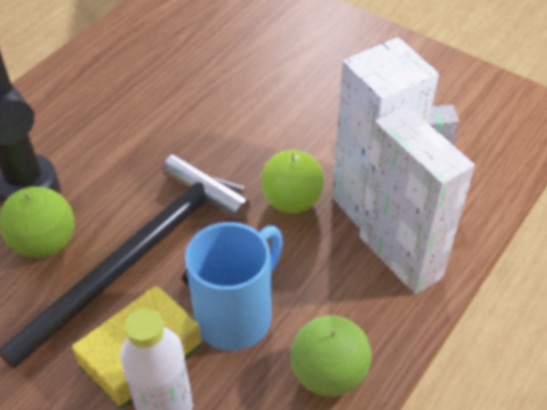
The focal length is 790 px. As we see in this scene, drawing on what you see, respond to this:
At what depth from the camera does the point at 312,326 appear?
0.731 meters

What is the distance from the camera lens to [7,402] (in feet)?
2.475

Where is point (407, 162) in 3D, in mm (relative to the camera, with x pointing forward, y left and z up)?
(737, -125, 39)

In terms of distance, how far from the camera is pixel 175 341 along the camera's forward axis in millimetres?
668

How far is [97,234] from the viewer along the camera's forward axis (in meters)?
0.890

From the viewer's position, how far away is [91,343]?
75.2 centimetres

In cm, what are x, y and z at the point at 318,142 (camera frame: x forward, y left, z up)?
(98.4, -5.6, 7.5)

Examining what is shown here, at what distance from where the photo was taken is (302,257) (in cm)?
86.7

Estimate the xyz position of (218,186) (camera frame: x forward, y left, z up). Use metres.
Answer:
(0.901, 0.061, 0.020)

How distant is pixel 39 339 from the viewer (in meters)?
0.779

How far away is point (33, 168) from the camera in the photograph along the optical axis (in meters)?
0.884

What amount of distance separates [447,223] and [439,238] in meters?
0.019

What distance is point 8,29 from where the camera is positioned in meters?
2.243
